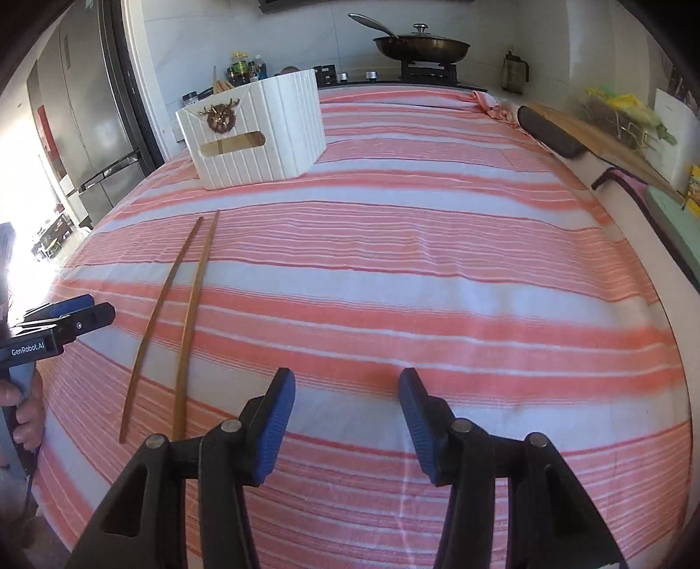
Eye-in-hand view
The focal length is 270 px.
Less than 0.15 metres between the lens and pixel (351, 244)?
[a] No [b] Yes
a
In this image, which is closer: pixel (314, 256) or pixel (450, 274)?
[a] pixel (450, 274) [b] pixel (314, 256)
a
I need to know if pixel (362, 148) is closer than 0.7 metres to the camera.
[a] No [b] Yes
b
